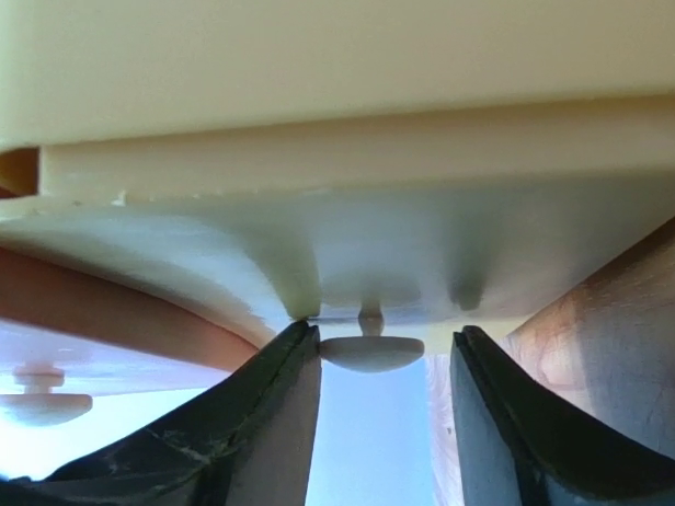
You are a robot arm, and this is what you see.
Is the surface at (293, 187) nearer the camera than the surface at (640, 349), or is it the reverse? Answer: The surface at (293, 187)
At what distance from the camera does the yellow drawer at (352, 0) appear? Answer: 59mm
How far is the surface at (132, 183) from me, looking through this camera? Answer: 63mm
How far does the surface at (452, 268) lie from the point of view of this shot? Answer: 101mm
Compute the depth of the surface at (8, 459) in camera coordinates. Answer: 749mm
